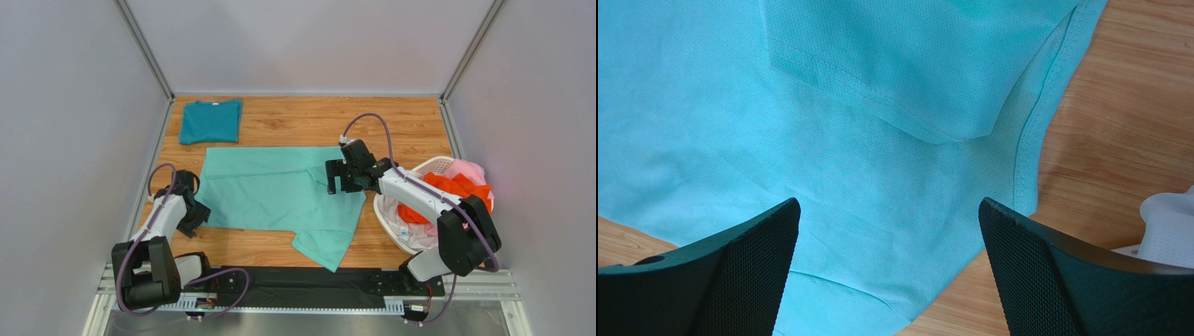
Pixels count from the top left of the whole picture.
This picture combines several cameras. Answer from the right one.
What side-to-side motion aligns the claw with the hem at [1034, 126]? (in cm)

9.0 centimetres right.

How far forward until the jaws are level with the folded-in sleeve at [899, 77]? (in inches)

Estimated 3.3 inches.

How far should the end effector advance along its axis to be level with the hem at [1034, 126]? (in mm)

57 millimetres from the fingertips.

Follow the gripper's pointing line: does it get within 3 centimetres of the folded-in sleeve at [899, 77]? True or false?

True.

